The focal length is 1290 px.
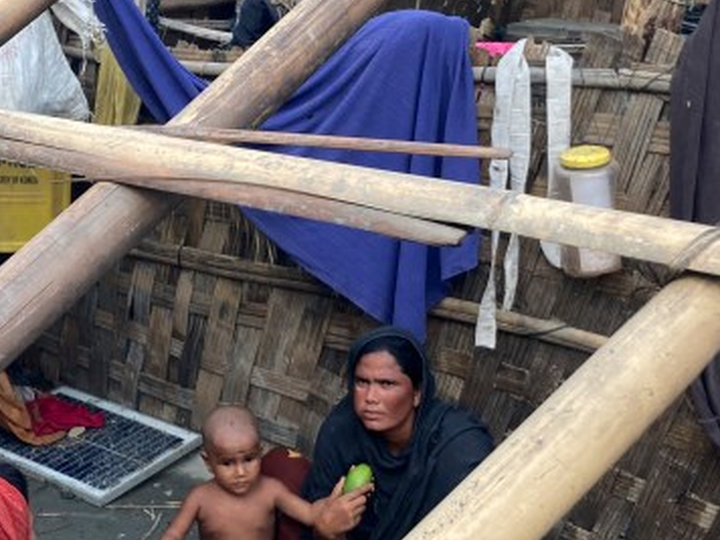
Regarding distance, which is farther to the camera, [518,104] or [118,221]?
[518,104]

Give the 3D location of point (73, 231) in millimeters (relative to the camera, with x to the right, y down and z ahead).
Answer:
(-510, -69, 2279)

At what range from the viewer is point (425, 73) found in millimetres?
4744

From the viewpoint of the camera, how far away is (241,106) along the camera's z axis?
8.62 ft

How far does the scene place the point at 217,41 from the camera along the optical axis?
20.7 feet

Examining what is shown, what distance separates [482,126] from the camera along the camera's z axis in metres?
4.83

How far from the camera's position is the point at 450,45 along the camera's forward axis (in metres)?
4.72

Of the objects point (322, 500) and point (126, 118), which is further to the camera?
point (126, 118)

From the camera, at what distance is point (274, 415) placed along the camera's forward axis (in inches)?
221

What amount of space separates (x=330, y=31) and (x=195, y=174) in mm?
622

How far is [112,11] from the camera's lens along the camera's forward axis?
190 inches

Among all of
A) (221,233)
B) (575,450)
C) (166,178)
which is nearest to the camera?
(575,450)

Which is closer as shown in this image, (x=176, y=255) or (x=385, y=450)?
(x=385, y=450)

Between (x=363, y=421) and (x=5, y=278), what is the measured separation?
8.10 ft

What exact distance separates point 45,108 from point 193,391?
4.74ft

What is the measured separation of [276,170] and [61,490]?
3695 millimetres

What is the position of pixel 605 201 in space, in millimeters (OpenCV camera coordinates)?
(840, -239, 4471)

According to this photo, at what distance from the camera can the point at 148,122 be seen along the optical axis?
5.65 metres

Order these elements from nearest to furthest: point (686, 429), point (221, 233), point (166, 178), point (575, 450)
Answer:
point (575, 450), point (166, 178), point (686, 429), point (221, 233)

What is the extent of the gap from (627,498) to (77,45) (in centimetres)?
326

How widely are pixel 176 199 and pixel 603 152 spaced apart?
2.35 metres

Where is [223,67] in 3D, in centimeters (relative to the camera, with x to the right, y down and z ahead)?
(-58, -86, 545)

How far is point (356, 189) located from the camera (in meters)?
2.16
